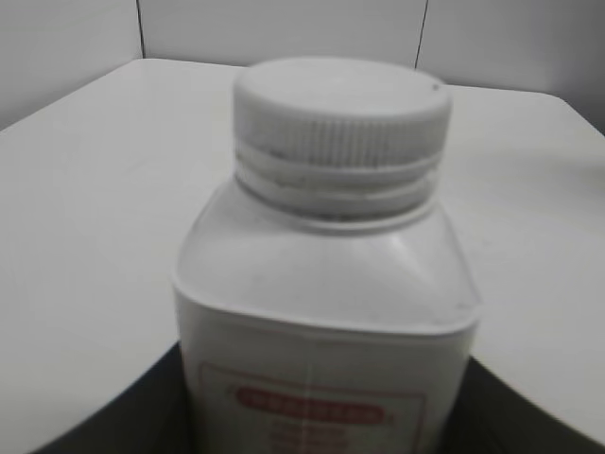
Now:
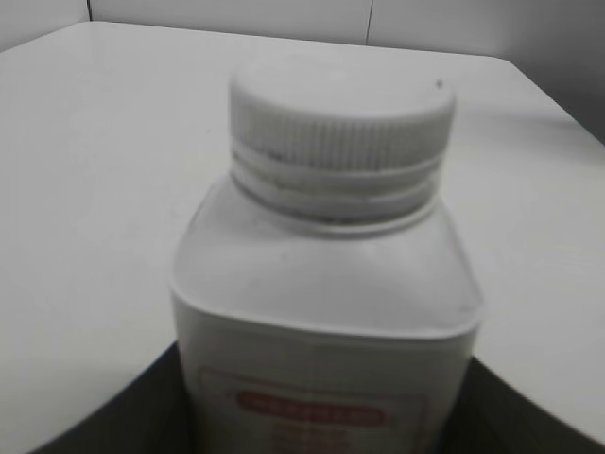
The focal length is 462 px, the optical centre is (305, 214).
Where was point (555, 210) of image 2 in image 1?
out of view
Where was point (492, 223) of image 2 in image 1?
[561, 290]
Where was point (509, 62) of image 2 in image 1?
[562, 100]
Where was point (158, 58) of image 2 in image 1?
[212, 99]
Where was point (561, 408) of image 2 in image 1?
out of view
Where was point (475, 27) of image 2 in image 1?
[525, 64]
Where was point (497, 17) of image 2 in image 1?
[549, 54]
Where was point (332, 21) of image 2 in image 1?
[379, 58]
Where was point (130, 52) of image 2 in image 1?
[186, 93]
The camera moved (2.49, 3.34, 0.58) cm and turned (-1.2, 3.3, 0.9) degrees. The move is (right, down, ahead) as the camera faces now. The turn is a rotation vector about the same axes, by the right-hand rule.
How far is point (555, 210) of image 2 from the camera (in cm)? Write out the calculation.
Match in image 1: out of view, so can't triangulate
Estimated depth: about 32.0 cm
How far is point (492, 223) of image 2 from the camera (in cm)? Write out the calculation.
Match in image 1: (561, 290)
Lens distortion: small
Corrected for the turn = (561, 290) rotated by (1.2, -3.3, -0.9) degrees = (528, 274)
Disparity in y = 274 - 223 = 51 px
Pixels from centre = 274 - 214 = 60 px
Depth = (focal length * move down - pixels from centre * move ahead) / disparity = (462 * 3.34 - 60 * 0.58) / 51 = (1543.08 - 34.8) / 51 = 1508.28 / 51 = 29.6 cm
